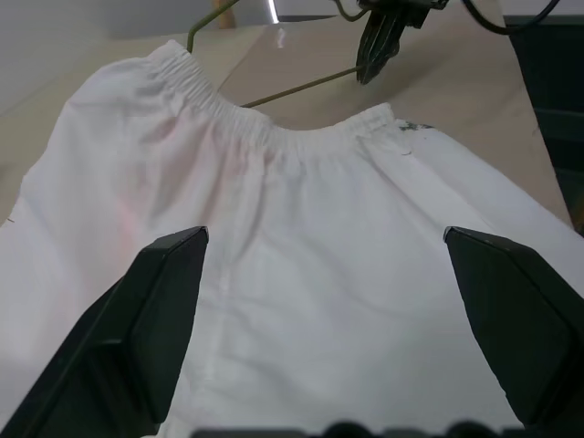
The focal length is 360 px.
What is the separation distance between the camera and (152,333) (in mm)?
66

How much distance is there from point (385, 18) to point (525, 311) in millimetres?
344

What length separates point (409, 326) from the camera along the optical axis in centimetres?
20.6

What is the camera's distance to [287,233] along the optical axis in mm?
268

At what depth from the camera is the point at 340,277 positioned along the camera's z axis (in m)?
0.238

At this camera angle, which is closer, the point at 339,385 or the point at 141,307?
the point at 141,307

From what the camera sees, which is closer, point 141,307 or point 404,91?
point 141,307

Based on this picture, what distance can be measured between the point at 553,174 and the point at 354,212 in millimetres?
164

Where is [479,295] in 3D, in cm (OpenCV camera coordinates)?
(4.7, 1.8, 8.8)

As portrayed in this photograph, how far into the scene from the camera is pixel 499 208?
0.781ft

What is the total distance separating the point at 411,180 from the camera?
0.914 feet

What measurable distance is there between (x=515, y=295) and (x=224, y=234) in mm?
216

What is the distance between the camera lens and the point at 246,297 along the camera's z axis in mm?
236

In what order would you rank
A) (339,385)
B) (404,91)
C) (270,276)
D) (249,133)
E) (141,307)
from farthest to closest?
(404,91)
(249,133)
(270,276)
(339,385)
(141,307)

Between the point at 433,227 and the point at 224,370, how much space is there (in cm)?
16.5

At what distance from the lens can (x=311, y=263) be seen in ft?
0.820

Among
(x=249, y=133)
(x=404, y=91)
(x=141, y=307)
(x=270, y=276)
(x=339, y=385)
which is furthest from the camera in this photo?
(x=404, y=91)

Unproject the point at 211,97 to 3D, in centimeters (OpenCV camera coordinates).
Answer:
(-6.4, -10.1, 29.4)

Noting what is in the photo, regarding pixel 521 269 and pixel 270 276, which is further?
pixel 270 276

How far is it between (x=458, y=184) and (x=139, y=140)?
232 millimetres

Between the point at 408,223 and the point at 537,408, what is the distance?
0.198 metres

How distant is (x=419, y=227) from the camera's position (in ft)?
0.831

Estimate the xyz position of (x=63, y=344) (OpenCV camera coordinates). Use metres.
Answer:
(-0.038, 0.021, 0.060)
